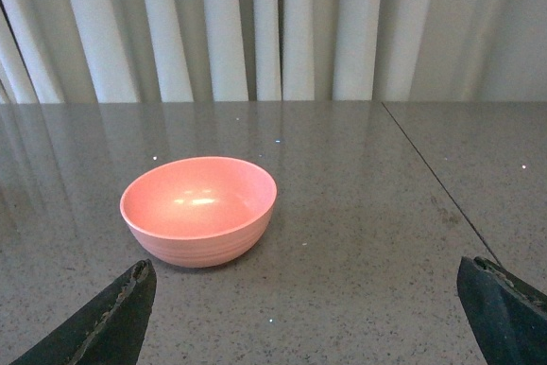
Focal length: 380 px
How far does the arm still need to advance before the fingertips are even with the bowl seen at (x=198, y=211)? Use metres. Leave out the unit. 0.247
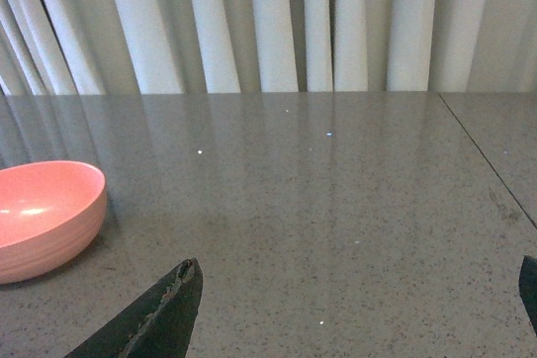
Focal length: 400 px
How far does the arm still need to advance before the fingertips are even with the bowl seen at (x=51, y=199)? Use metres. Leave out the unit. 0.242
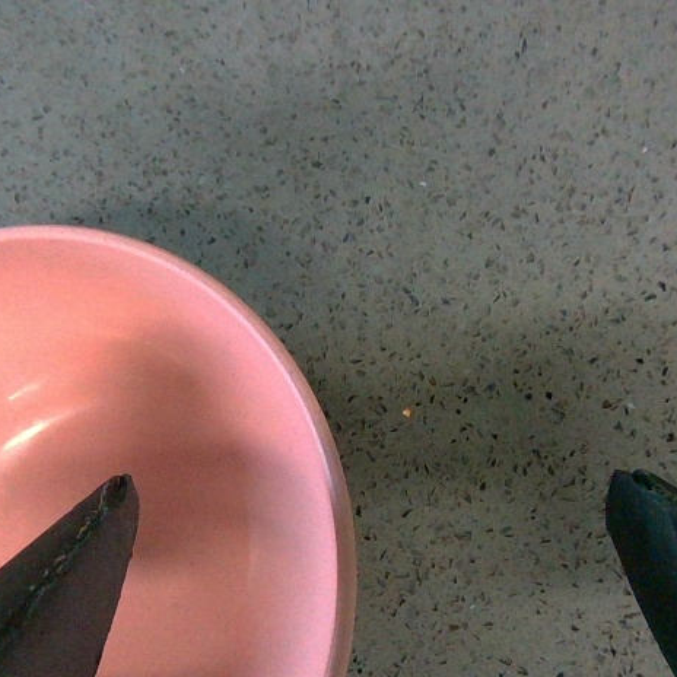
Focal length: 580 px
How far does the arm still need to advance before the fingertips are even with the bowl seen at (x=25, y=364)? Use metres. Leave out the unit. 0.054
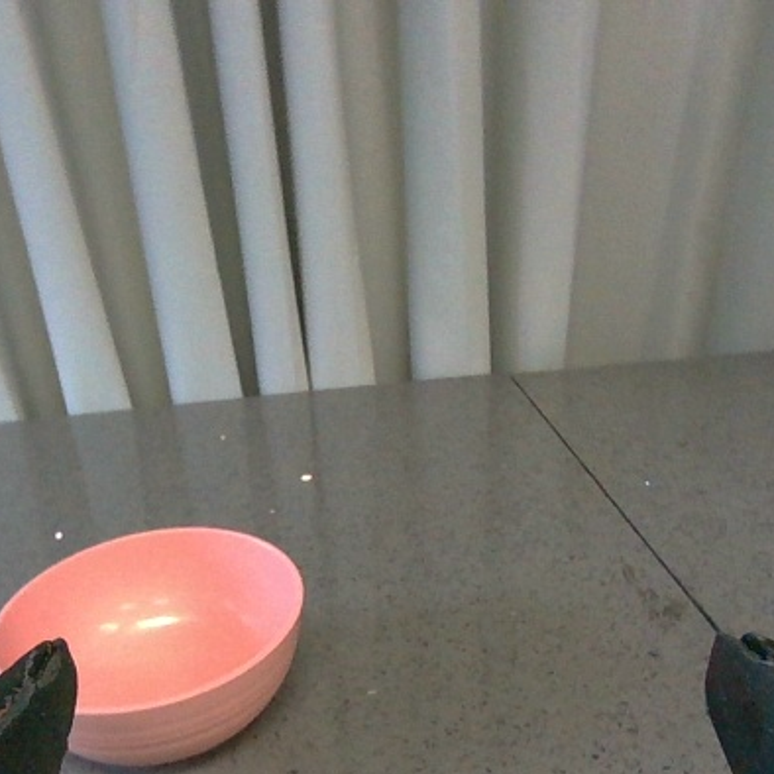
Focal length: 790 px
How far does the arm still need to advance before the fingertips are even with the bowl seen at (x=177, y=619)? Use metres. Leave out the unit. 0.240
